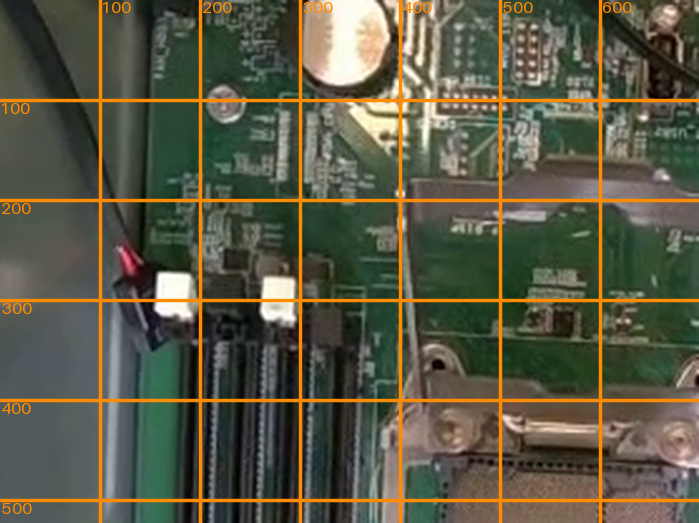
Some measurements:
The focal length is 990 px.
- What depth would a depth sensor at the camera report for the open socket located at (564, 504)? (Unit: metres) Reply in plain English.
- The open socket located at (564, 504) lies at roughly 0.20 m from the camera.
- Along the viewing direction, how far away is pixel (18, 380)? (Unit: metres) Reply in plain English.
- From the lens, pixel (18, 380) is about 0.18 m away.
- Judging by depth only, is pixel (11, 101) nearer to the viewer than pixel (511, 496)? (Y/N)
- Y.
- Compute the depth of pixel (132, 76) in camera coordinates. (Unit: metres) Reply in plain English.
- Looking through the camera, pixel (132, 76) is about 0.22 m away.
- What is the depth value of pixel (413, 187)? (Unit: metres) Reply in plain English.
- Seen from the camera, pixel (413, 187) lies at a depth of 0.16 m.
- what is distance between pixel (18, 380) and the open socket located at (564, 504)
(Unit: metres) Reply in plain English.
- Measured in 3D, the distance from pixel (18, 380) to the open socket located at (564, 504) is 0.10 m.
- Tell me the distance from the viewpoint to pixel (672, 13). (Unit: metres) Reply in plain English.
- Seen from the camera, pixel (672, 13) lies at a depth of 0.19 m.
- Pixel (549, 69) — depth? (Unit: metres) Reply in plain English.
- In this image, the depth of pixel (549, 69) is roughly 0.21 m.
